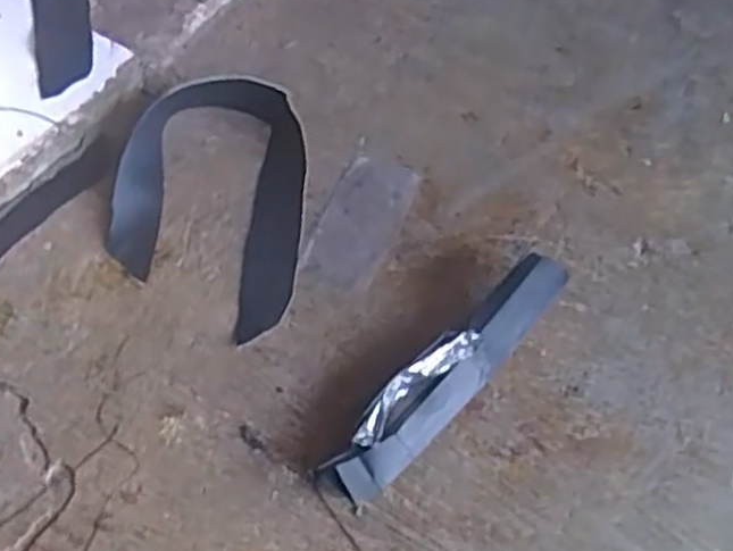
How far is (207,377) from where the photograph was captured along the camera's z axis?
1.583 feet

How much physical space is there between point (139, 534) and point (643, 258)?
0.35m

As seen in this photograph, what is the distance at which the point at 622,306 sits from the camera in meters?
0.52

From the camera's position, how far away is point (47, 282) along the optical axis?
1.696 feet

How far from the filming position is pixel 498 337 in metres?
0.49

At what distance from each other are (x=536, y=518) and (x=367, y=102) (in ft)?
1.04

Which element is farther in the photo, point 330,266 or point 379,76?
point 379,76

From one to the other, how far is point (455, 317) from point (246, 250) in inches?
5.54

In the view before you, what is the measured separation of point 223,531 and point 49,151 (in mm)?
288

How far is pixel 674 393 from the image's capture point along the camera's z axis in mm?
484

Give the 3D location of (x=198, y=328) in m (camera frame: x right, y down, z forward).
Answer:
(-0.102, 0.032, 0.501)

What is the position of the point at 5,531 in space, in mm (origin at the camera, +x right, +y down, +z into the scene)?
(-190, 134, 432)

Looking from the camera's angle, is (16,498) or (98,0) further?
(98,0)

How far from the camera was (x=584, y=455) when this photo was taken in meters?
0.46

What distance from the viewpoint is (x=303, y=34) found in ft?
2.10

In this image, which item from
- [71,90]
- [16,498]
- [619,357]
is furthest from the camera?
[71,90]

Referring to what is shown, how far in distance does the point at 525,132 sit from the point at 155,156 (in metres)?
0.26

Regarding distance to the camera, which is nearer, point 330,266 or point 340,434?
point 340,434

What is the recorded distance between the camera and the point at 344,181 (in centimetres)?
56.4

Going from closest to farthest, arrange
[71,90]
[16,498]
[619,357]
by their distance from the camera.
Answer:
[16,498] → [619,357] → [71,90]

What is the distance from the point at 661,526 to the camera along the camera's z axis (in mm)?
444

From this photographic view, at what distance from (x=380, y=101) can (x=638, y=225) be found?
202mm

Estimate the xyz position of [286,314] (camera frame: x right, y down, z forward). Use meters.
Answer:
(-0.049, 0.024, 0.509)
